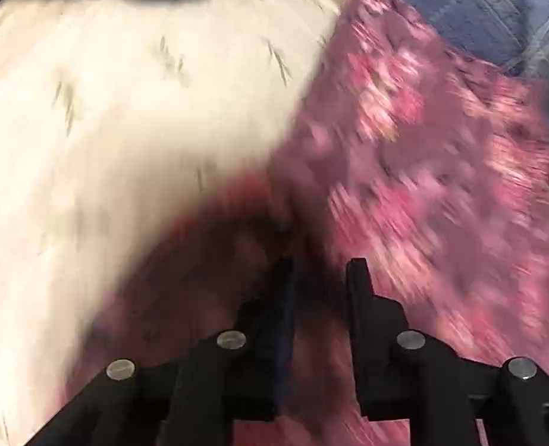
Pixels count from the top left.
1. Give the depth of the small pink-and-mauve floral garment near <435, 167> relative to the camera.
175mm
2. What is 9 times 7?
9 times 7 is 63.
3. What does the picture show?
A blurry close-up of a black two-fingered gripper over a dark pinkish cloth, with cream fabric on the left and a bit of blue fabric at the top right.
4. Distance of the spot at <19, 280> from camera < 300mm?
yep
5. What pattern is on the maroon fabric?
Pink flowers
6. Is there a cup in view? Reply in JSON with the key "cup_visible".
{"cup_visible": false}
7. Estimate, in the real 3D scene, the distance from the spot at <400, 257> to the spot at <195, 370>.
102mm
